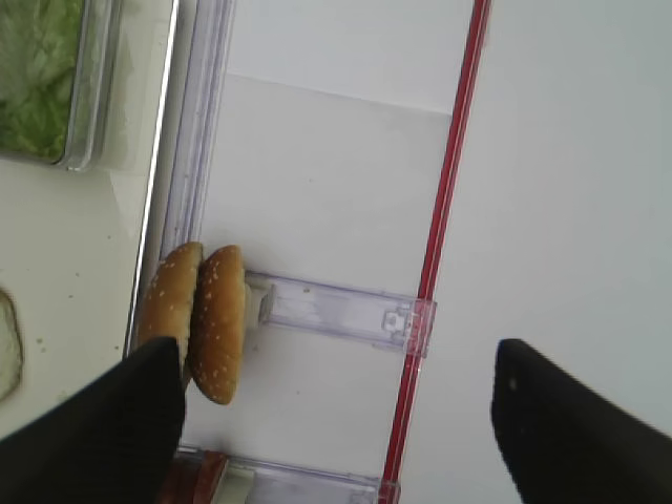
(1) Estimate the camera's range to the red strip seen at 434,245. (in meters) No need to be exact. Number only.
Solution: 0.35
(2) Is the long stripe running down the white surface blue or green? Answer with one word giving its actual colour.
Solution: Red
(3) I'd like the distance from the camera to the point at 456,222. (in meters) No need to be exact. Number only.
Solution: 0.35
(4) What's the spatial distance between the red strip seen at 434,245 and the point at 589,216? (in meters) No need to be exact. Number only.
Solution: 0.11
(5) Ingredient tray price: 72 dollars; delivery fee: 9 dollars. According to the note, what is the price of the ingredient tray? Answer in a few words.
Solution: 72 dollars
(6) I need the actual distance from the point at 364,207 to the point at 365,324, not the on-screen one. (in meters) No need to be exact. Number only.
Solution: 0.08
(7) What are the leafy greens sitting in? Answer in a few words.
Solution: A clear container
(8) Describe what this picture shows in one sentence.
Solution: Seeded buns sit in a clear plastic holder on a white surface with a red stripe, with leafy greens in a clear container at the upper left.
